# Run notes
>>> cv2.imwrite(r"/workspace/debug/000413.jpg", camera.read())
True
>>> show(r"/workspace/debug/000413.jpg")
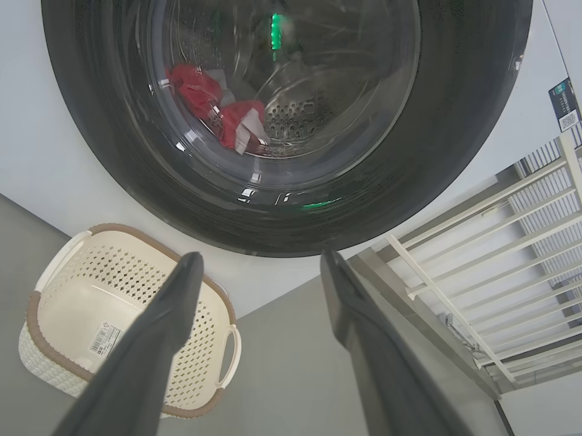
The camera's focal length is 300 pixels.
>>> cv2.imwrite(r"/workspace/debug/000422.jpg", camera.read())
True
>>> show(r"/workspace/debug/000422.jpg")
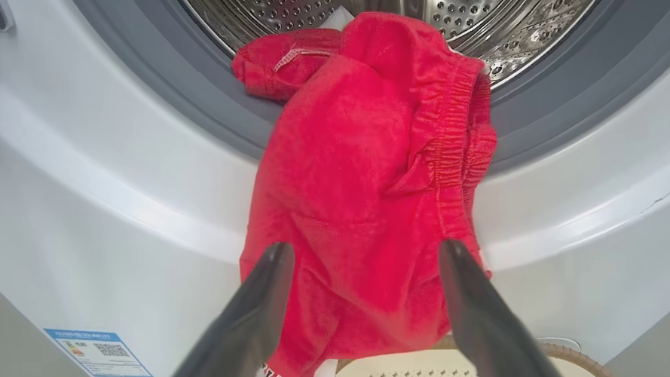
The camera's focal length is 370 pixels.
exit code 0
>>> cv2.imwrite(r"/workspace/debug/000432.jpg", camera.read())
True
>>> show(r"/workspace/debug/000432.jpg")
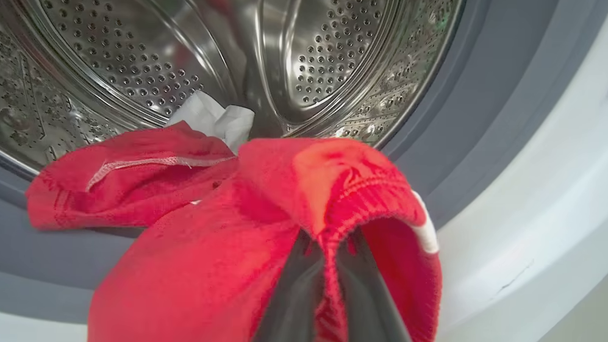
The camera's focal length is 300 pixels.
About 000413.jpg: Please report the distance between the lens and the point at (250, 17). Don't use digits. Thirty-eight centimetres
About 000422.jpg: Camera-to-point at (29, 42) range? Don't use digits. Nineteen centimetres
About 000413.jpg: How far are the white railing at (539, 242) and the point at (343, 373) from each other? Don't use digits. One hundred twenty-four centimetres
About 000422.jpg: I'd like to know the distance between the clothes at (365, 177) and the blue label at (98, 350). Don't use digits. Thirty-eight centimetres
